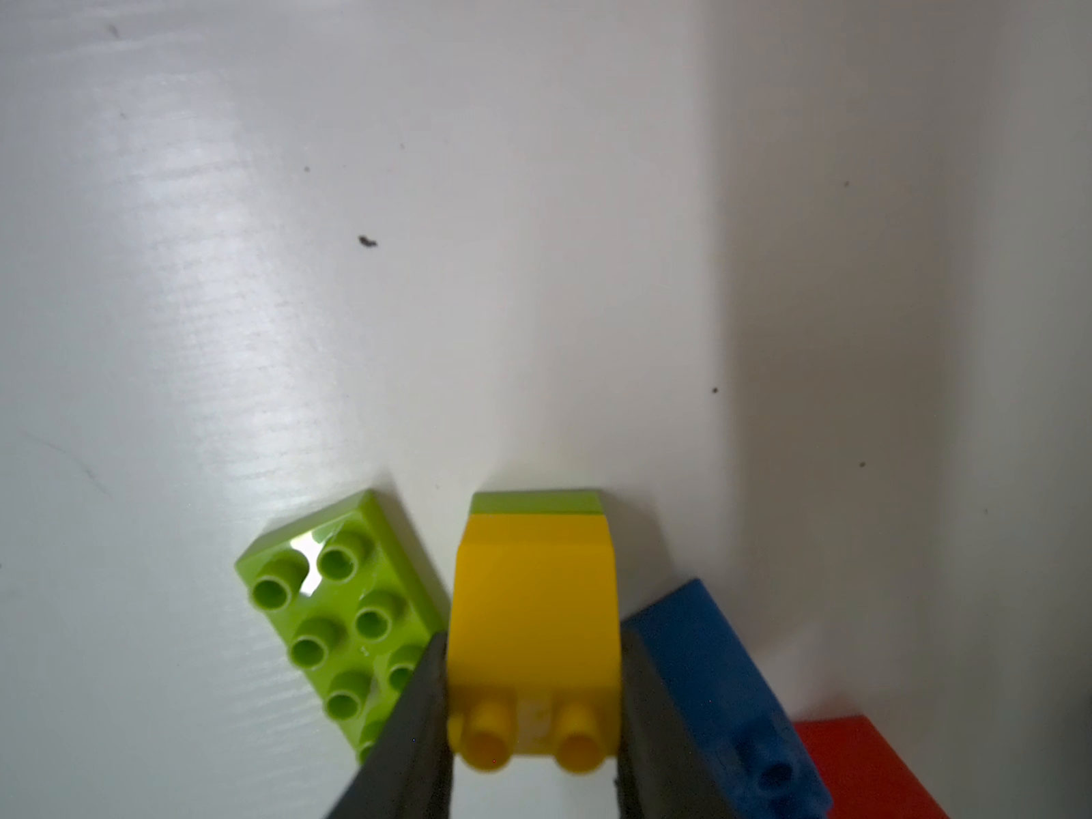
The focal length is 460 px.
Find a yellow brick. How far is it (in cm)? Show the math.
Position in the image: (534, 680)
Opposite edges: (448, 643), (619, 643)
Apparent size = 619 - 448 = 171 px
Actual size: about 3.1 cm
Depth = focal length * actual size / apparent size = 460 * 3.1 / 171 = 8.3 cm
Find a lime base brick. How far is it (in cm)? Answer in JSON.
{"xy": [329, 578], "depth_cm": 10.0}
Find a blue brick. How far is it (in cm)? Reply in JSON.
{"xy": [748, 743], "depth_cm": 9.4}
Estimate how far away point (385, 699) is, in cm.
11.3
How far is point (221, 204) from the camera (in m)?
0.09
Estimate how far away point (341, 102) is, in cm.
8.7
